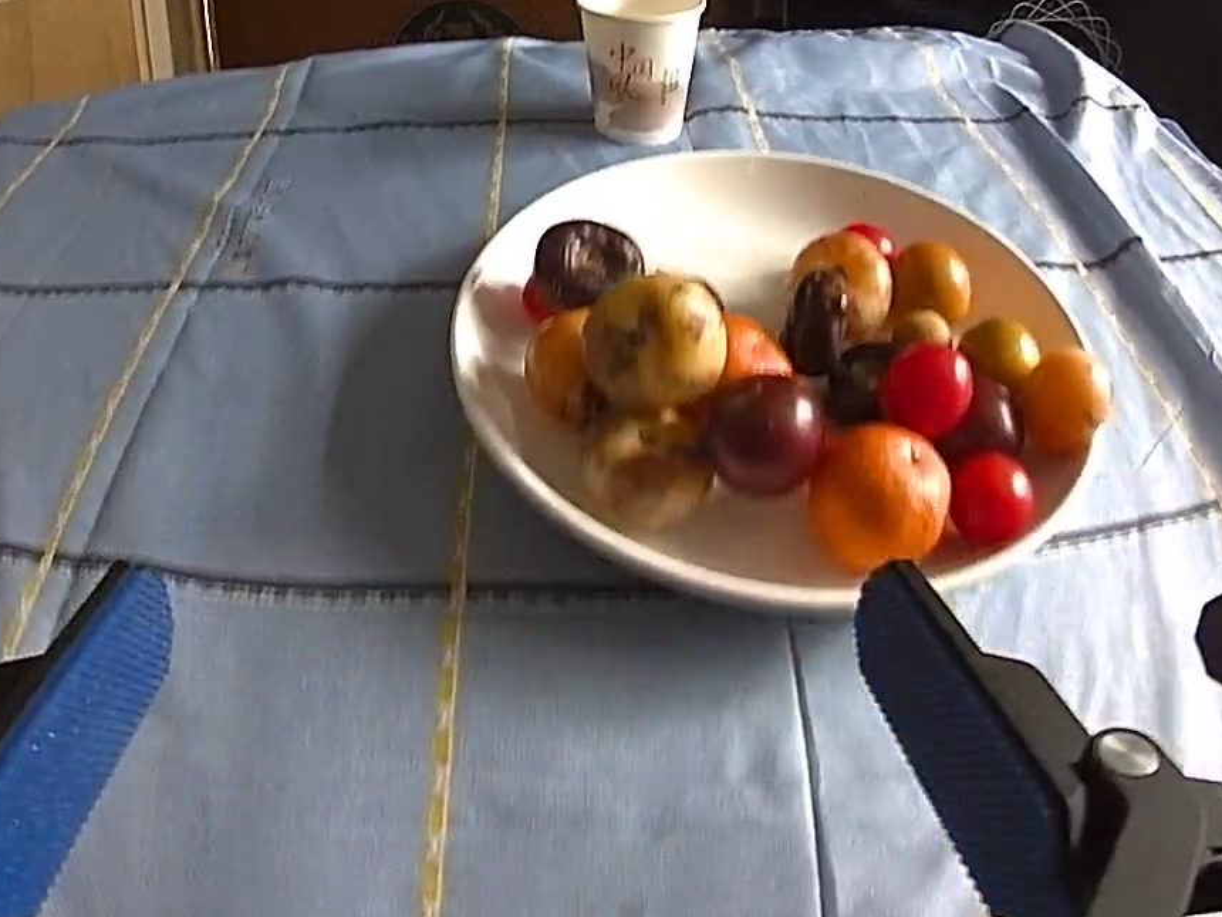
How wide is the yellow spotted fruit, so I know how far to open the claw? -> 1.8 inches or so.
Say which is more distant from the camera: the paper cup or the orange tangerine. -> The paper cup sits farther back.
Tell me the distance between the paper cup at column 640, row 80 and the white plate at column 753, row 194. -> ~4.1 inches
